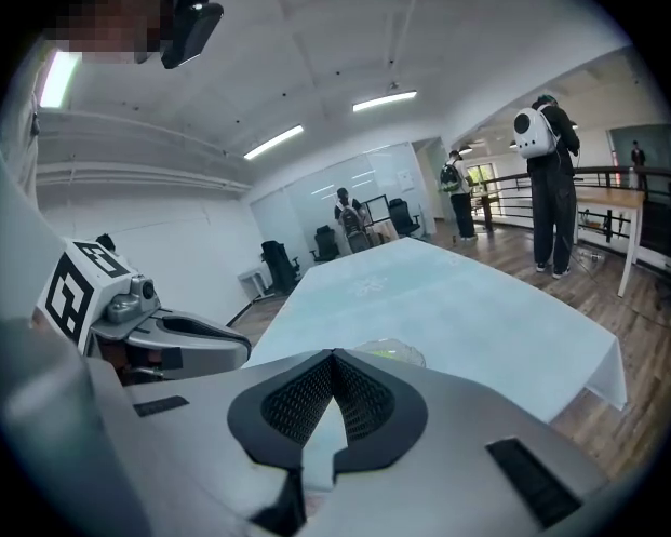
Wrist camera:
closest to lens, the spot at pixel (x=247, y=240) or the dish located at (x=390, y=351): the dish located at (x=390, y=351)
closest to lens, the spot at pixel (x=245, y=183) or the spot at pixel (x=259, y=324): the spot at pixel (x=259, y=324)
closest to lens, the spot at pixel (x=370, y=333) or the spot at pixel (x=305, y=232): the spot at pixel (x=370, y=333)
closest to lens, the spot at pixel (x=437, y=197) or the spot at pixel (x=199, y=202): the spot at pixel (x=199, y=202)
